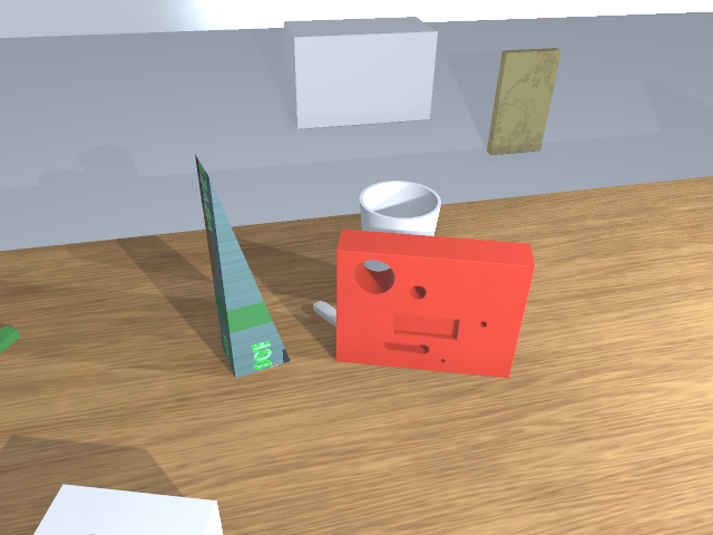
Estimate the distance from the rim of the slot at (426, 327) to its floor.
approximately 0.005 metres
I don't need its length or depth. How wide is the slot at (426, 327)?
approximately 0.022 metres
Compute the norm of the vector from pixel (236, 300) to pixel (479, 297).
approximately 0.188 metres
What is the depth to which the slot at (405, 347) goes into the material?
approximately 0.009 metres
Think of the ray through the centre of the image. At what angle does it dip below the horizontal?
approximately 35°
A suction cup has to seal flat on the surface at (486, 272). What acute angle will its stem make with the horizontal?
approximately 0°
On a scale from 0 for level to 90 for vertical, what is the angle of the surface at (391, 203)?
approximately 84°
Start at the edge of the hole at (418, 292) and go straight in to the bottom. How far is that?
approximately 0.011 metres
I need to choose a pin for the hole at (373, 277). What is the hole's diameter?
approximately 0.033 metres
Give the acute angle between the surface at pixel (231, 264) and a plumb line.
approximately 0°
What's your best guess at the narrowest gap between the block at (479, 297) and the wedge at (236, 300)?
approximately 0.040 metres
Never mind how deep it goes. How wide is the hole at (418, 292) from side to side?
approximately 0.013 metres
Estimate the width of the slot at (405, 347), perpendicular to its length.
approximately 0.010 metres
